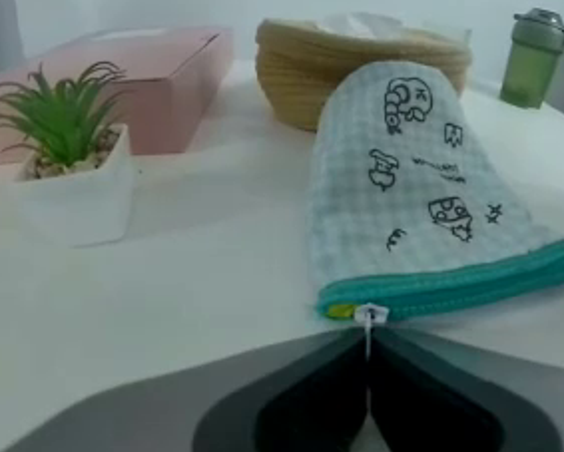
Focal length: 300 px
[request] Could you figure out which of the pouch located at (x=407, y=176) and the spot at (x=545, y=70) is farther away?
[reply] The spot at (x=545, y=70).
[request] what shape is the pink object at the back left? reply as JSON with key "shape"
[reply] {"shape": "rectangular box"}
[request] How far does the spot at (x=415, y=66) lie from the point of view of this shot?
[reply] 17.2 cm.
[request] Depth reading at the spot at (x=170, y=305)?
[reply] 13.6 cm.
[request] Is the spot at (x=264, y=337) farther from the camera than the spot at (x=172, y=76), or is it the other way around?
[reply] The spot at (x=172, y=76).
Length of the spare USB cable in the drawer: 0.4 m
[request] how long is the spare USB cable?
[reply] The spare USB cable is 0.4 m long.
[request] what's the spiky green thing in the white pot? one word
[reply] plant
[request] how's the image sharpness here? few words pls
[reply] soft, slightly blurry
